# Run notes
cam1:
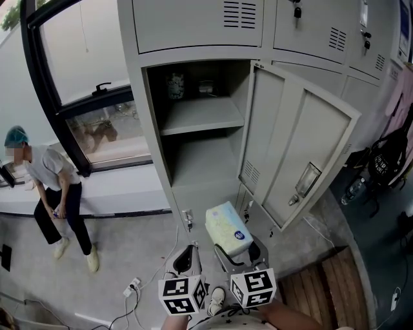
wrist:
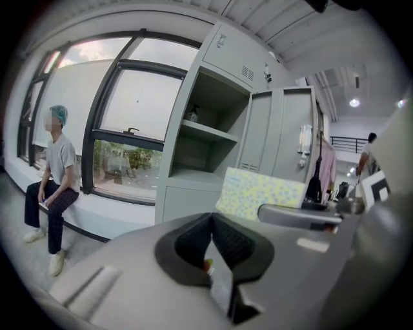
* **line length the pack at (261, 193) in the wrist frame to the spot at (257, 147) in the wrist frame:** 10.2 inches
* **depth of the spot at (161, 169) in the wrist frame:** 11.1 inches
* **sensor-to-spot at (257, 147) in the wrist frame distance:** 12.9 inches
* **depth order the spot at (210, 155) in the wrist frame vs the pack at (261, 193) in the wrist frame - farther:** the spot at (210, 155) in the wrist frame
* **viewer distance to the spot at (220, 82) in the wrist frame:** 13.0 inches
